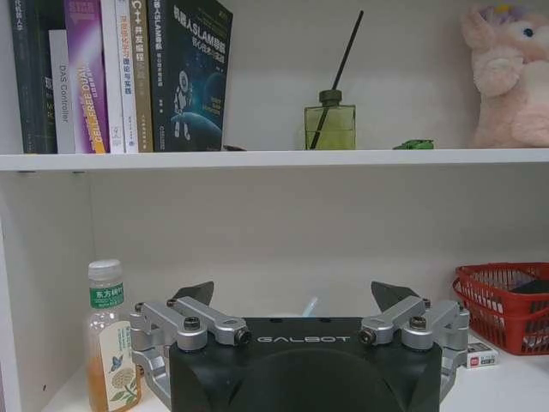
From the drink bottle @ column 110, row 338 to the diffuser bottle @ column 330, row 124 it is 47.4 cm.
When the diffuser bottle @ column 330, row 124 and the drink bottle @ column 110, row 338 are compared by distance to the camera, the closer is the drink bottle.
The camera's distance to the spot at pixel column 214, row 176 comes out to 64.9 cm.
The vector from the spot at pixel column 160, row 290 to the spot at pixel column 57, row 135 has a length of 33.9 cm.
The distance from the camera to the spot at pixel column 348, row 193 is 67.7 cm.
